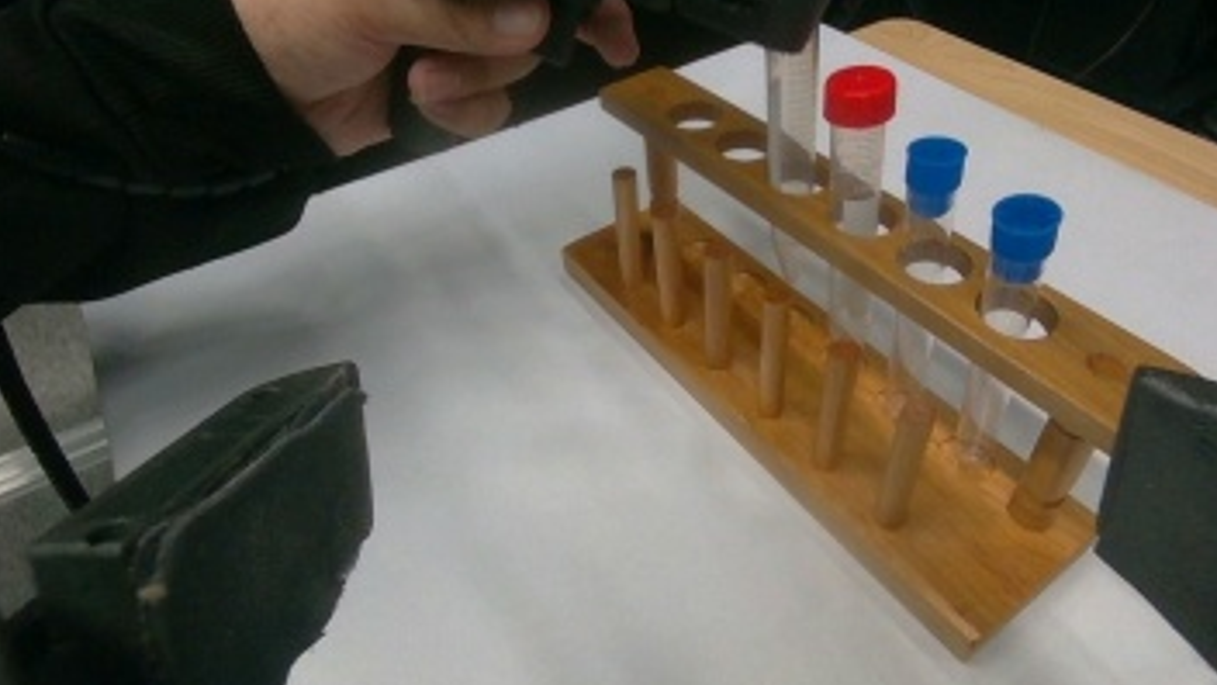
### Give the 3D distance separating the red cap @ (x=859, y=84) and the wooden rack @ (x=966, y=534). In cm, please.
14.6 cm.

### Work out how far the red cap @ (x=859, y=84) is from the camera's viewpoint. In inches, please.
8.6 in.

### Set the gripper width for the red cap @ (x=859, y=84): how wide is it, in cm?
1.9 cm.

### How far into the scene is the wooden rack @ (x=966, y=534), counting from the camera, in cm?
24.5 cm.

